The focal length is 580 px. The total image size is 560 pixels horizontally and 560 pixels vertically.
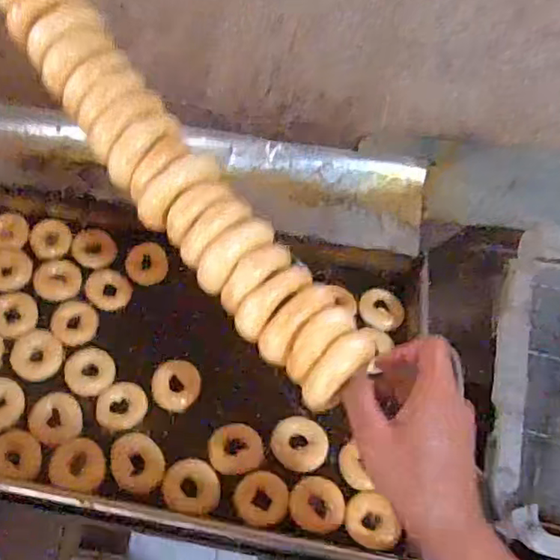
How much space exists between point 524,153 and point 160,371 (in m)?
0.659

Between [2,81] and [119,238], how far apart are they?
0.312 m

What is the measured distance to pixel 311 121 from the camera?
930mm

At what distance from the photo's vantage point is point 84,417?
79.6cm

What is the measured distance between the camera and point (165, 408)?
32.45 inches

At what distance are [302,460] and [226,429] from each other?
0.380 feet

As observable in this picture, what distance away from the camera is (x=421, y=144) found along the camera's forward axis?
96.5 centimetres

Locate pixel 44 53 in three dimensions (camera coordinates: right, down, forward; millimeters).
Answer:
(-209, -201, 504)

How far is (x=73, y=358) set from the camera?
84.7cm

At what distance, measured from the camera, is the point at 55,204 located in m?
0.963

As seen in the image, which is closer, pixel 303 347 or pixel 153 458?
pixel 303 347

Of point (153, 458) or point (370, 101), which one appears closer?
point (153, 458)

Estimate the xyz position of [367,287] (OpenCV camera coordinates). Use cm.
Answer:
(14.0, 1.4, 98.3)

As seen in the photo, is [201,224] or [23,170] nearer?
[201,224]

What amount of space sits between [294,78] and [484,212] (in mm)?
413

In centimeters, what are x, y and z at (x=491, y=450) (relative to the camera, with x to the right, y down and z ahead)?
(28.6, 23.5, 83.5)

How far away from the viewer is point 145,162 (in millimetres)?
502

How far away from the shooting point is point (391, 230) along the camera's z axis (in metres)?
0.963

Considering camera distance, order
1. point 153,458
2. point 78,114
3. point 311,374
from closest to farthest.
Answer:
point 311,374 → point 78,114 → point 153,458

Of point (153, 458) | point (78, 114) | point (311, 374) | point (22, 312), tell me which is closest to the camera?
point (311, 374)

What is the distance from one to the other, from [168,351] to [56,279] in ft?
0.748

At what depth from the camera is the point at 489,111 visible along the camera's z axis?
3.015ft

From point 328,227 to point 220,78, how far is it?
0.935 feet
